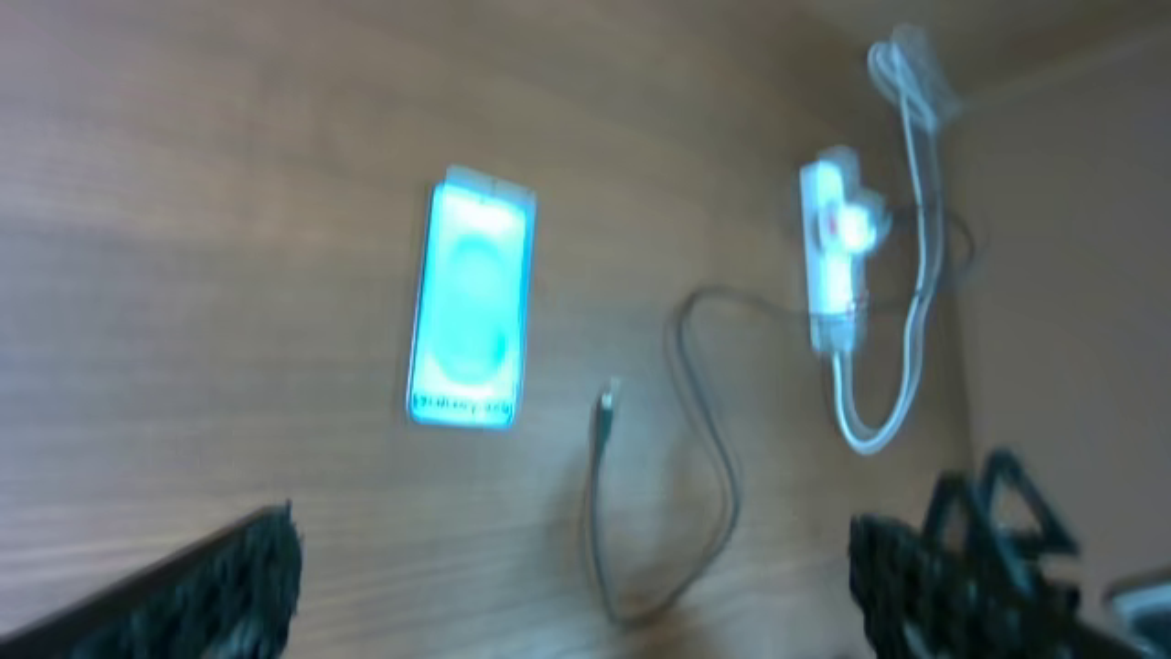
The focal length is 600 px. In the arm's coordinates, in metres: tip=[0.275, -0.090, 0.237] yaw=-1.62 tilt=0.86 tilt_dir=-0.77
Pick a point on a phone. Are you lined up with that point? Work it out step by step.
Phone: at (465, 381)
Where the gripper would land if lowered vertically: (276, 455)
Gap right in the image ≈ 0.103 m
Gap up in the image ≈ 0.041 m
Image right, in the arm's axes = (cos(yaw), sin(yaw)) = (cos(-1.62), sin(-1.62)) = (-0.049, -0.999)
Image up, in the arm's axes = (-sin(yaw), cos(yaw)) = (0.999, -0.049)
Move = gap right × image right + gap up × image up = 0.103 × (-0.049, -0.999) + 0.041 × (0.999, -0.049) = (0.036, -0.105) m
Target = tip + move = (0.275, -0.090) + (0.036, -0.105) = (0.311, -0.195) m
Length of the move = √(0.036² + (-0.105)²) = 0.111 m
Lined up (within 0.02 m)? 0.111 ≥ 0.02, so no
